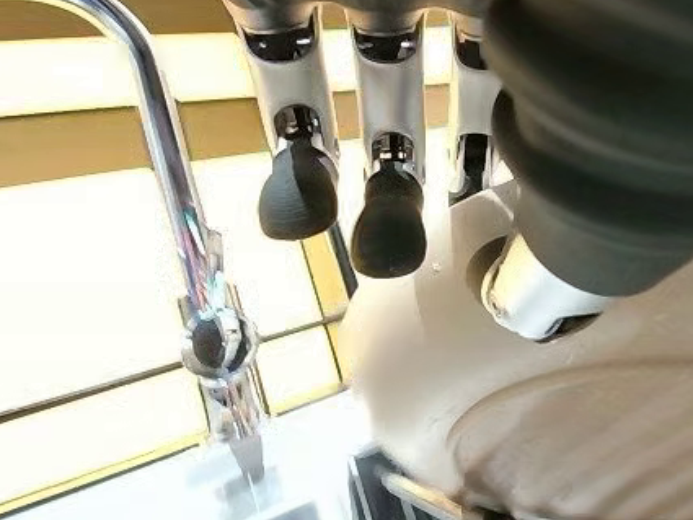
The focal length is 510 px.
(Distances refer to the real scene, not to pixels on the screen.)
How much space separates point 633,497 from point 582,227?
0.420 feet

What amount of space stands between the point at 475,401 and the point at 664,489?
0.212 feet

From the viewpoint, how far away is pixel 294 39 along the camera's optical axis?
4.92 inches

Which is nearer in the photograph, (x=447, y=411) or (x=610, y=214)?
(x=610, y=214)

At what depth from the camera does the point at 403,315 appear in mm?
151

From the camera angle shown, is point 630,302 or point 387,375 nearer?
point 630,302

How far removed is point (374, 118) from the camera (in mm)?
136

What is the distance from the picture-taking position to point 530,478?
0.157m

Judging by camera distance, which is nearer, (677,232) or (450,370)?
(677,232)

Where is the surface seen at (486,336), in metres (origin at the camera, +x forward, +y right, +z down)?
(0.135, 0.038, 0.021)

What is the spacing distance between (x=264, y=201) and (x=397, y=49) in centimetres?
5.1

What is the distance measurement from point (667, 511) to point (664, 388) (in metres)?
0.059

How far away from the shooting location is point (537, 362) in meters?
0.134

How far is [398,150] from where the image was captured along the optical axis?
138mm

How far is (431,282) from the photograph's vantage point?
143 millimetres

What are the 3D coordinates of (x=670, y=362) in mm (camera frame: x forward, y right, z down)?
(122, 84, 27)

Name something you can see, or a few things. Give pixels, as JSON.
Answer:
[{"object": "plate", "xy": [677, 406]}]

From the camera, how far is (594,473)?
149 mm
